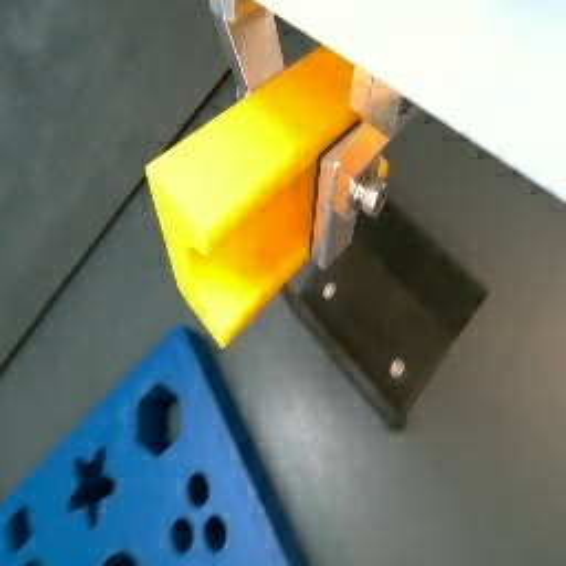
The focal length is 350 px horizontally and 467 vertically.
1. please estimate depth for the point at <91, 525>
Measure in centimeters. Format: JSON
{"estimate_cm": 27.6}
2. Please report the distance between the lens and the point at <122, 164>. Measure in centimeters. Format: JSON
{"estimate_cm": 38.6}
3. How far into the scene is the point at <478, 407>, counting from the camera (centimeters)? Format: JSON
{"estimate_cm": 27.2}
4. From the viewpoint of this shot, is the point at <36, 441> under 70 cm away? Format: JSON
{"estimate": true}
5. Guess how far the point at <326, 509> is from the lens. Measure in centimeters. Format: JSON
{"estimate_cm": 28.2}
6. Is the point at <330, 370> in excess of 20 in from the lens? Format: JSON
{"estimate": false}
